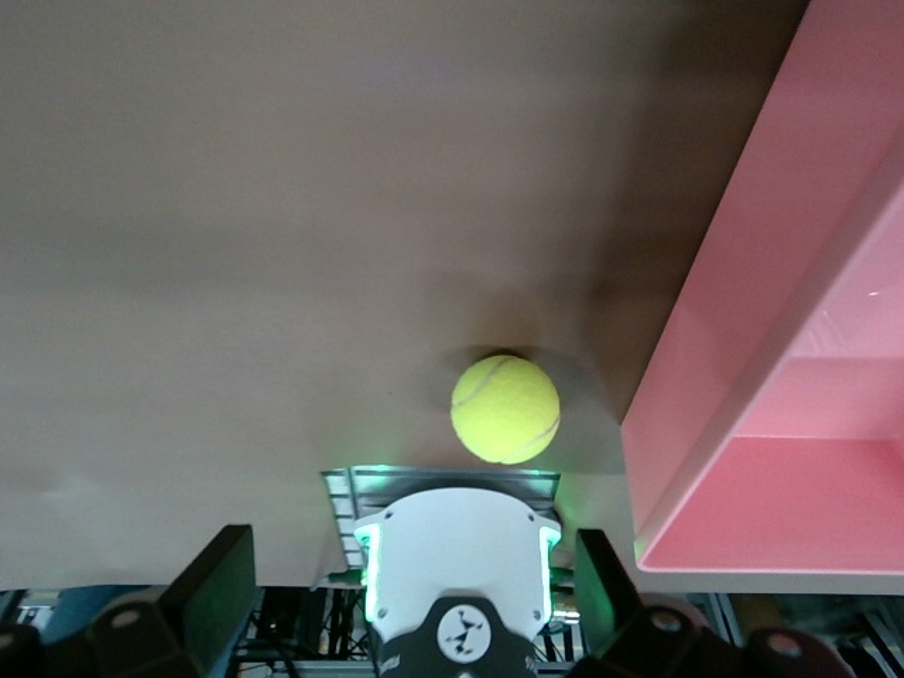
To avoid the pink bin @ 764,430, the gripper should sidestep left.
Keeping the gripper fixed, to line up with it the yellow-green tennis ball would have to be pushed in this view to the left.
